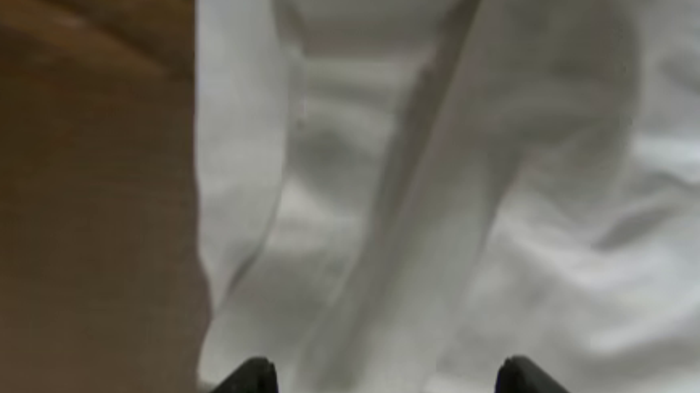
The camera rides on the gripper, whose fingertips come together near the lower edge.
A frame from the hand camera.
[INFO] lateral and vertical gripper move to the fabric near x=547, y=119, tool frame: 4.1 cm right; 3.2 cm up
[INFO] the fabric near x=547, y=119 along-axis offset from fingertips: 5.6 cm
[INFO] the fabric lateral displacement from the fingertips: 4.1 cm right
